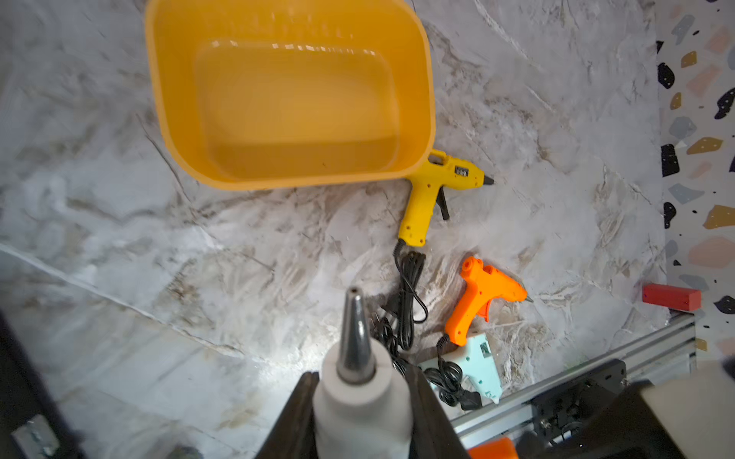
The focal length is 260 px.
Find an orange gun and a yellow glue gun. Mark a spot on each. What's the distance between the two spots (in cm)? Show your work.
Orange gun: pixel (488, 284), depth ≈ 34.4 cm
Yellow glue gun: pixel (445, 171), depth ≈ 31.3 cm
Difference in the image plane ≈ 15.0 cm
Depth difference = 34.4 - 31.3 = 3.1 cm
Total distance = √(difference in the image plane² + depth difference²) = √(15.0² + 3.1²) = 15.3 cm
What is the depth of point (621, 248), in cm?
44.2
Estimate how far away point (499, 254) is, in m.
0.374
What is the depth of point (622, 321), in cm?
45.1
